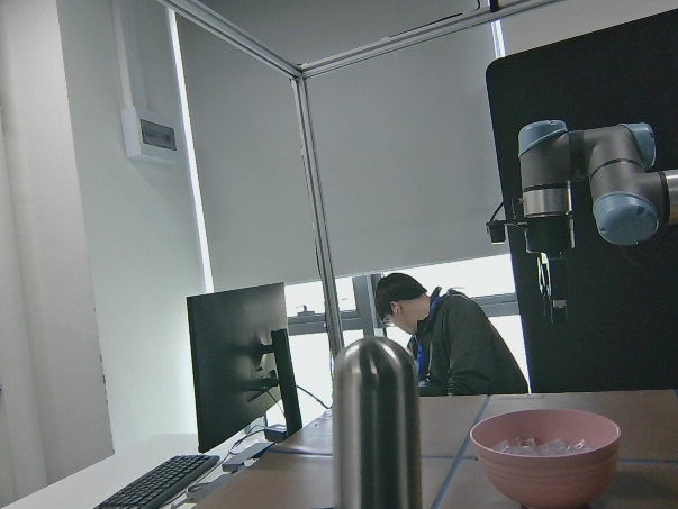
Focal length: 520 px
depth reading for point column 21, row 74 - 2.54 metres.
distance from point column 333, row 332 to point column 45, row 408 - 1.81 metres.
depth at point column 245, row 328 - 1.30 metres.
